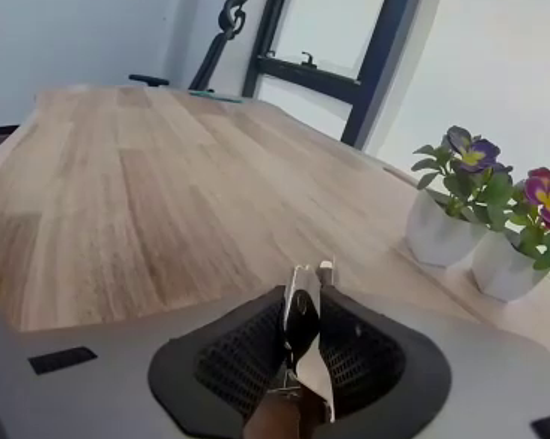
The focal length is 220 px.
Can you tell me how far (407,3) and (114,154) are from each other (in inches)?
38.85

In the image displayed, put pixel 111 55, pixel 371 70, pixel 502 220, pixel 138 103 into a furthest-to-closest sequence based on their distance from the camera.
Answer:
pixel 111 55
pixel 371 70
pixel 138 103
pixel 502 220

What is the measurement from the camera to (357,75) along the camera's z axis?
29.29 inches

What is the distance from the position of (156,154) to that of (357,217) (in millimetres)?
283

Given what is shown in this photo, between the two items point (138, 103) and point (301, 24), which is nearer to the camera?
point (138, 103)

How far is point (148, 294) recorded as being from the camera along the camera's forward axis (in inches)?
5.47

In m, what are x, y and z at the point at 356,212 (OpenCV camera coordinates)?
(0.108, -0.007, 0.288)

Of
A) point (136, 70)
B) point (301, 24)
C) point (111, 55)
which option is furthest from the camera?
point (136, 70)

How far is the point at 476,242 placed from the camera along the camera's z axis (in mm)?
191

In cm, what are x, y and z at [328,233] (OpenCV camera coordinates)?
(5.7, 1.6, 23.9)

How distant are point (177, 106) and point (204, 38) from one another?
1.275 m

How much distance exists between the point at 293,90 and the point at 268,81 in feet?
0.873

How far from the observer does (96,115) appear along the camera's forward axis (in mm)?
340

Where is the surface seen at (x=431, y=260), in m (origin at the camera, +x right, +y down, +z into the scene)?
(0.175, 0.053, 0.224)

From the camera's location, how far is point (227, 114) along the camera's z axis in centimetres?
53.8

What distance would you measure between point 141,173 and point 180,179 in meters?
0.046

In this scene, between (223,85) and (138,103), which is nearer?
(138,103)

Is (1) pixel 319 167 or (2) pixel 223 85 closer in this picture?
(1) pixel 319 167

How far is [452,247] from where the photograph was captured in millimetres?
201

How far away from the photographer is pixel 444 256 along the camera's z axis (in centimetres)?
21.3

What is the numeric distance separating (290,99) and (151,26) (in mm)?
1516

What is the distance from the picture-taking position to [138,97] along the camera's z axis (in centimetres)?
49.0

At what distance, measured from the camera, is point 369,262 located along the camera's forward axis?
216 millimetres
